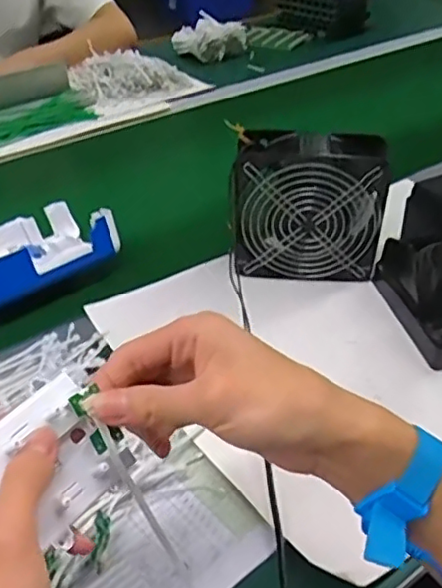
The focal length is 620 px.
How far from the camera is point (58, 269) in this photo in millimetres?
642

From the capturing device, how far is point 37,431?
0.962 ft

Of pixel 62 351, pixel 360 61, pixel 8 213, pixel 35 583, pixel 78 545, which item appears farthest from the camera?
pixel 360 61

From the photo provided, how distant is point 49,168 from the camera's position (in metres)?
1.099

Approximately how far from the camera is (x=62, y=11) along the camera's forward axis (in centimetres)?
130.5

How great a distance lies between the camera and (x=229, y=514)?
1.462ft

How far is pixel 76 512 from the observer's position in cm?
29.0

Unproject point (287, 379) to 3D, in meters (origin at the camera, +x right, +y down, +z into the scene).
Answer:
(0.032, 0.042, 0.298)

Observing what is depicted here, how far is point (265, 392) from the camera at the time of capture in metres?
0.290

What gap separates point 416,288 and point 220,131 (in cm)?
64.1

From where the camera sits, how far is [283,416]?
11.34 inches

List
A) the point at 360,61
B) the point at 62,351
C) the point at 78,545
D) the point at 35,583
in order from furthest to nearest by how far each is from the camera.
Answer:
the point at 360,61
the point at 62,351
the point at 78,545
the point at 35,583

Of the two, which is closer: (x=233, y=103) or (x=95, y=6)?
(x=233, y=103)

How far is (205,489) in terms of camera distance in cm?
46.3

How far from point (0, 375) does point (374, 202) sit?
38.9 centimetres

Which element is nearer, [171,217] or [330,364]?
[330,364]

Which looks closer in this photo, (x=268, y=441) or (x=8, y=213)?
(x=268, y=441)

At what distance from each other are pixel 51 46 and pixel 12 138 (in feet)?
0.978

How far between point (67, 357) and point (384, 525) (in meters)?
0.366

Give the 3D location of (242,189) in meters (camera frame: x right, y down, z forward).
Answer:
(0.021, -0.101, 0.606)

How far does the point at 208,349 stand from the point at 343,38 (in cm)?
119.6

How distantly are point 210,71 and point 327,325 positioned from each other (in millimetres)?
795

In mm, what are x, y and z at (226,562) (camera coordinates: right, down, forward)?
(4, 186, 417)
